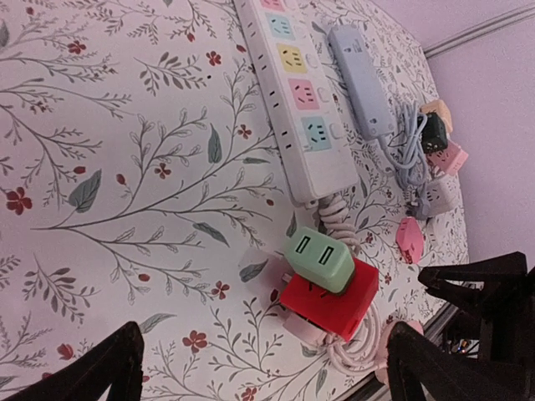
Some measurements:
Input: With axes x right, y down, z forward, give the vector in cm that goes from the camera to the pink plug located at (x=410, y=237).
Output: (21.6, 6.1, 38.5)
